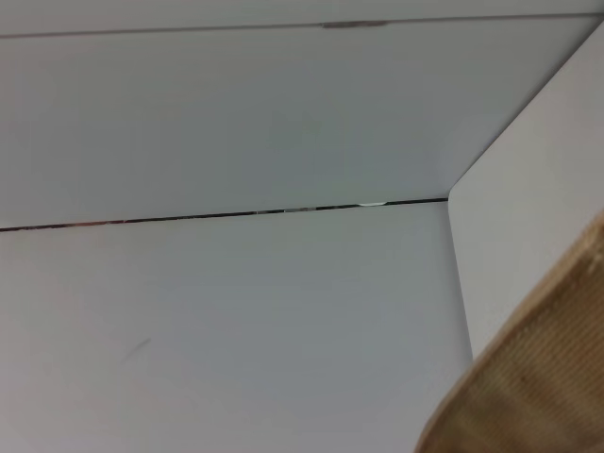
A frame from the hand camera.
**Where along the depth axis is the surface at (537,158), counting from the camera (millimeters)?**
About 555 mm

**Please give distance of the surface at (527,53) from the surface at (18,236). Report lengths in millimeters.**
About 646 mm

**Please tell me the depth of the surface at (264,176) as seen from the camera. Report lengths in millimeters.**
About 674 mm

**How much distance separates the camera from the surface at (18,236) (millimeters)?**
About 757 mm

